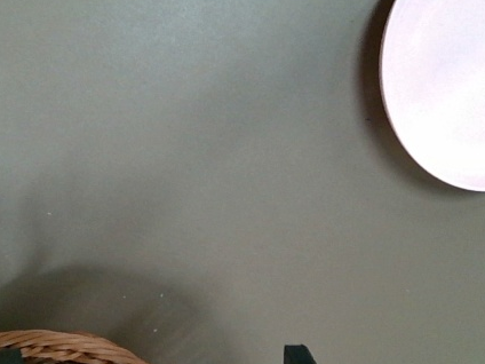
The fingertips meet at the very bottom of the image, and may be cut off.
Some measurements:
tool tip to the pale pink plate located at (463, 48) (centimetres) = 33
